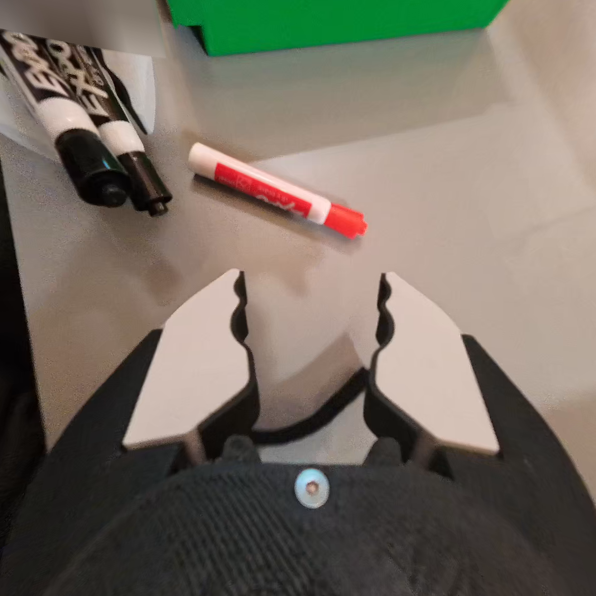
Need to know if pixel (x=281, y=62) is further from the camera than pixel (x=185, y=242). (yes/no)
Yes
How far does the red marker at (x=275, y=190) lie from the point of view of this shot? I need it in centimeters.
Around 18.4 centimetres
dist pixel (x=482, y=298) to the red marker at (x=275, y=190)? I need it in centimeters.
Around 16.9 centimetres
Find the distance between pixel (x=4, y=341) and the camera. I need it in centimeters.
Around 23.1 centimetres
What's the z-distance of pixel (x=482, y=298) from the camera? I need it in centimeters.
Around 20.9 centimetres
